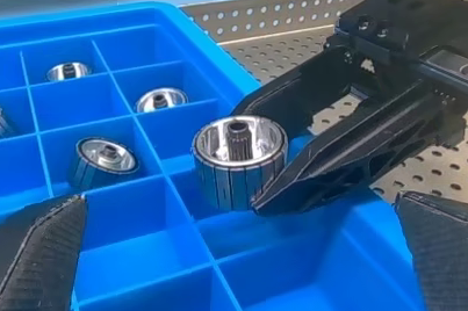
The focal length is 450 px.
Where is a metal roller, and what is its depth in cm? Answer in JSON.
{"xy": [239, 151], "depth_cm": 16.5}
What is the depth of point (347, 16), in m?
0.187
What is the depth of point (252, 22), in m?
0.438
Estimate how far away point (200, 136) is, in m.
0.172
